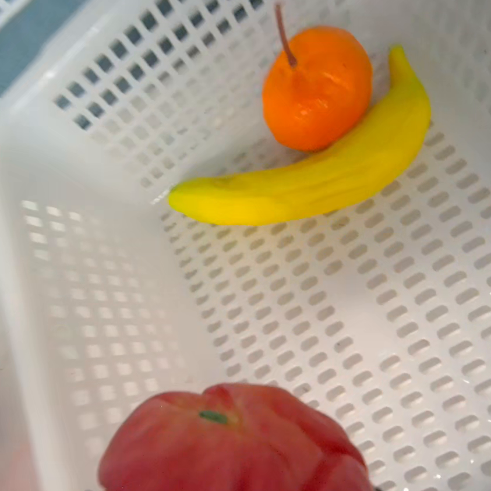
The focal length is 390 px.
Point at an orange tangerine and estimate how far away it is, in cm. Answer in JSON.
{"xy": [316, 87], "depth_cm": 20.2}
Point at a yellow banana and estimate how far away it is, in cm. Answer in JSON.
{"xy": [303, 175], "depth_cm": 20.6}
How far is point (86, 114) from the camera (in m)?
0.228
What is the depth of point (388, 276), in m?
0.216
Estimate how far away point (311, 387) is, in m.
0.221
